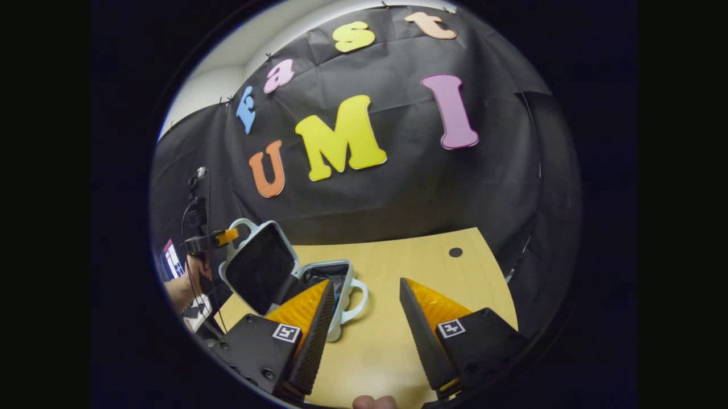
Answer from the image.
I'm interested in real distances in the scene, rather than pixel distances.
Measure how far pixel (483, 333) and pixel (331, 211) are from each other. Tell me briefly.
Close to 825 mm.
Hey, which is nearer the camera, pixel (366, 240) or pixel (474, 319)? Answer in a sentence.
That would be pixel (474, 319).
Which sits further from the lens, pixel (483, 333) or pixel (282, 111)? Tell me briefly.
Pixel (282, 111), by depth.
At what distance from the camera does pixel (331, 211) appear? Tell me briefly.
Depth: 854 mm.
